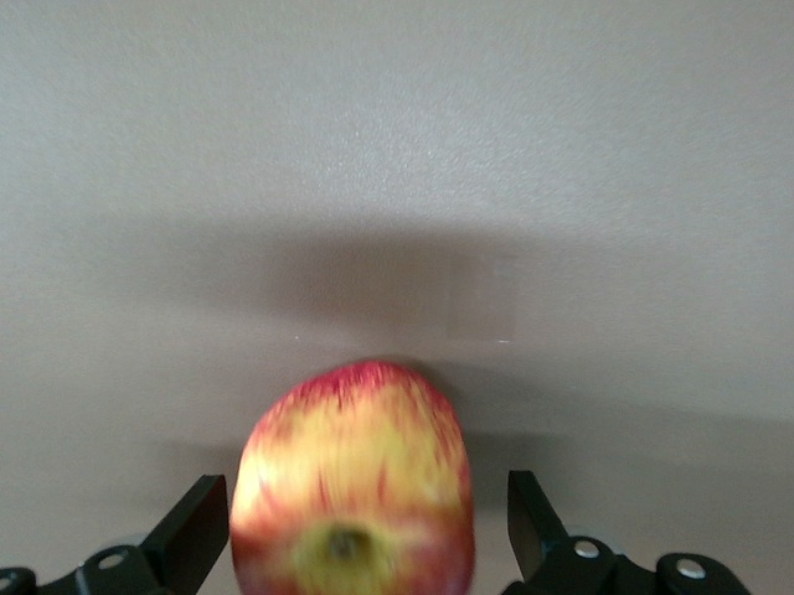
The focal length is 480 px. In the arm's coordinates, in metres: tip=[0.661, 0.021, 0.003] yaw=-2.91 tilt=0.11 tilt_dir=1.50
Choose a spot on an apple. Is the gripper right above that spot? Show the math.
Apple: pixel (354, 459)
Going straight down, the gripper lands at: (370, 484)
Gap right in the image ≈ 0.002 m
Gap up in the image ≈ 0.033 m
Image right, in the arm's axes = (cos(yaw), sin(yaw)) = (cos(-2.91), sin(-2.91)) = (-0.973, -0.230)
Image up, in the arm's axes = (-sin(yaw), cos(yaw)) = (0.230, -0.973)
Move = gap right · image right + gap up · image up = 0.002 · (-0.973, -0.230) + 0.033 · (0.230, -0.973) = (0.006, -0.033) m
Goal = tip + move = (0.661, 0.021) + (0.006, -0.033) = (0.667, -0.012) m
Distance to move = √(0.006² + (-0.033)²) = 0.034 m
Lined up (within 0.02 m)? 0.034 ≥ 0.02, so no
